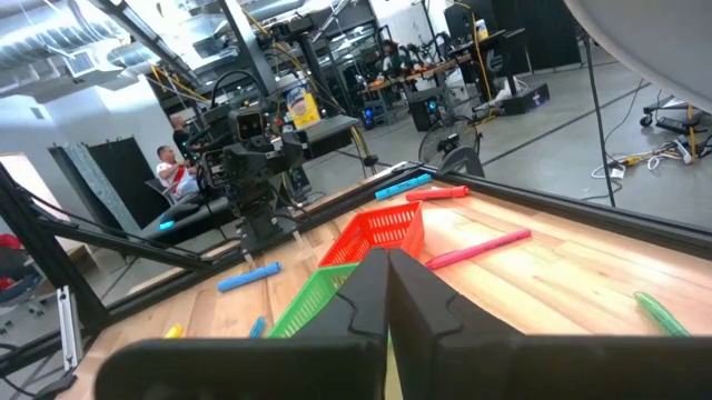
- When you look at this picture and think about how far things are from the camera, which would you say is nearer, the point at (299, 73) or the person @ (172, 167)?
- The point at (299, 73) is closer.
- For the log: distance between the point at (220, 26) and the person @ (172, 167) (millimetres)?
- Close to 2028 mm.
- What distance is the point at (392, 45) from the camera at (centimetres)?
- That's 507 cm.
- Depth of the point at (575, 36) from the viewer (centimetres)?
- The point at (575, 36) sits about 532 cm away.
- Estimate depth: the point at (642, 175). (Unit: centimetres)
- I'd say 211 cm.
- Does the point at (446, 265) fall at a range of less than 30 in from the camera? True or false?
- true
